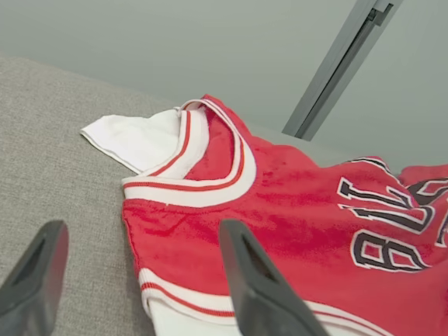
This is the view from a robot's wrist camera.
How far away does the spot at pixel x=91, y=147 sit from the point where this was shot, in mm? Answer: 259
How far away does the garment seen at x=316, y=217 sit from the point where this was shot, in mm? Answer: 248
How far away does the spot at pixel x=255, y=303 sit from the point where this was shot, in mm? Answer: 78
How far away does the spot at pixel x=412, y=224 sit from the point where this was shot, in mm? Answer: 274
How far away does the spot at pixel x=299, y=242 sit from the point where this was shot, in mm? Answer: 240
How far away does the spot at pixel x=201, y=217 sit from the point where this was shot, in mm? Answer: 224
